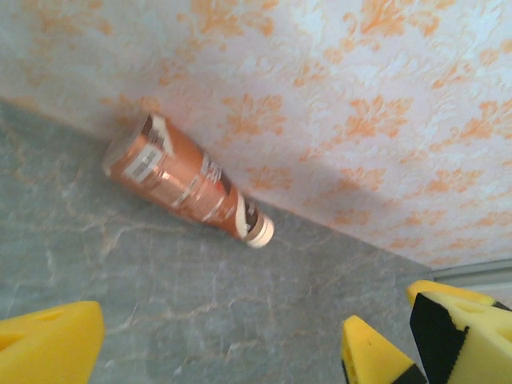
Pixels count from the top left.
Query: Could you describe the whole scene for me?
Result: A capped bottle lies on a grey, marble-patterned surface beside a pale wall covering with orange floral motifs. Yellow gripper fingers, some with black parts, show at the lower edges of the view.
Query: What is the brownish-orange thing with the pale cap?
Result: It is a bottle lying on its side.
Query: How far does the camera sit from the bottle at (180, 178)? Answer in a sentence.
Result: The bottle at (180, 178) has a depth from the camera of 23.2 centimeters.
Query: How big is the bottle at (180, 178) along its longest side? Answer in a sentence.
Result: Measured along its longest side, the bottle at (180, 178) is about 16.2 centimeters.
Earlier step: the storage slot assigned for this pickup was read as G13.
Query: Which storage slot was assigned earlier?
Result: Slot G13.
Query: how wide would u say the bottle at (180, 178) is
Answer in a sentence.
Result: The bottle at (180, 178) has a width of 5.2 centimeters.
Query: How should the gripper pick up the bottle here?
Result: Grip gently around its middle.
